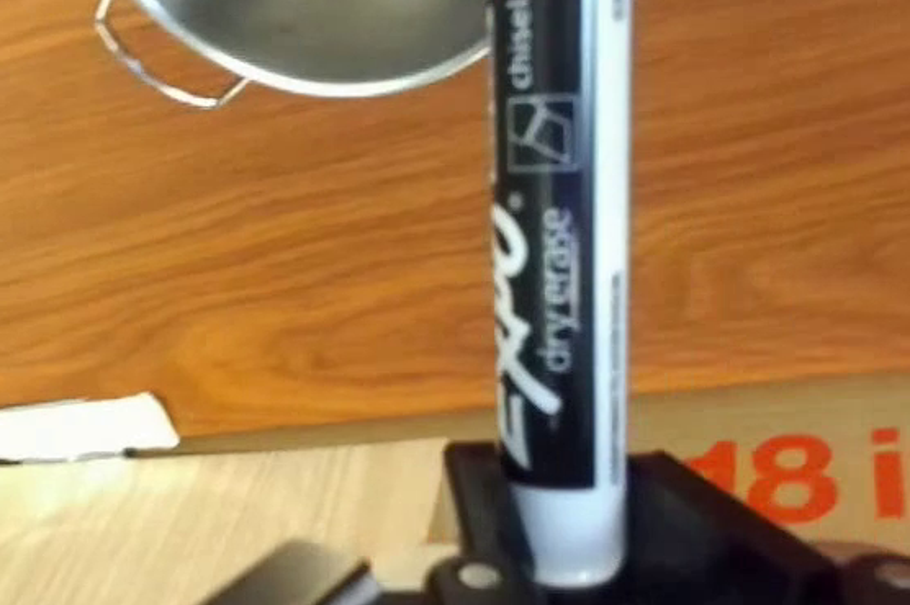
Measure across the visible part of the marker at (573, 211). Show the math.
Actual size ≈ 1.6 cm
Endpoints: (491, 211), (630, 211)
Size in pixels = 630 - 491 = 139 px
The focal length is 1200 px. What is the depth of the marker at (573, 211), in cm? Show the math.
Distance = focal length × actual size / size in pixels = 1200 × 1.6 / 139 = 13.8 cm
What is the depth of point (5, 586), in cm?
42.0
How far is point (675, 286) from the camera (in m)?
0.345
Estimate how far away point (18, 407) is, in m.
0.455
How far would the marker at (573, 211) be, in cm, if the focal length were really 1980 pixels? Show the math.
Distance = focal length × actual size / size in pixels = 1980 × 1.6 / 139 = 22.8 cm
